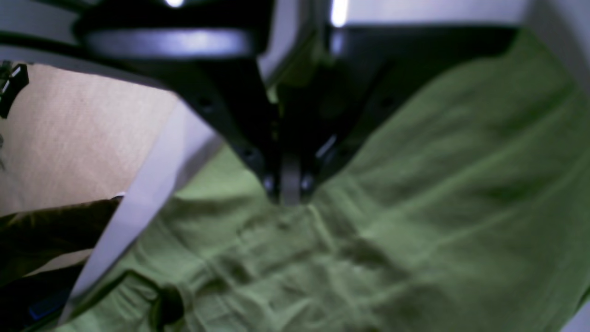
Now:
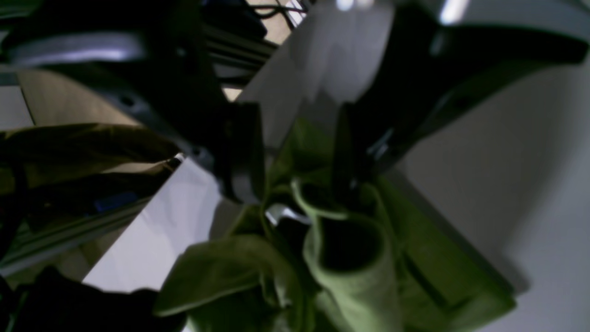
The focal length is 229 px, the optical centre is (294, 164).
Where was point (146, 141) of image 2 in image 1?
[75, 224]
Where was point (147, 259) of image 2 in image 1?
out of view
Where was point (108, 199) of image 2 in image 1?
[42, 306]
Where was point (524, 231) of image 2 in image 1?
out of view
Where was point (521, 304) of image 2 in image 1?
out of view
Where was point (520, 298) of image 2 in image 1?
out of view
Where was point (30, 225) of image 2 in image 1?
out of view
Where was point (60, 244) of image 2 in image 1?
out of view
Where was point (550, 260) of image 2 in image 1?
out of view
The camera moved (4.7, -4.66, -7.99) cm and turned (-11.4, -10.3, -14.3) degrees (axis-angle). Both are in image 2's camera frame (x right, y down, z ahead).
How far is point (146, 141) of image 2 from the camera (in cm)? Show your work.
Same point in image 1: (75, 224)
Lens distortion: too large to triangulate
Depth by eye: about 104.0 cm
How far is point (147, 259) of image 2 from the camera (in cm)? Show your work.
Same point in image 1: out of view, so can't triangulate
Depth by eye: about 31.5 cm
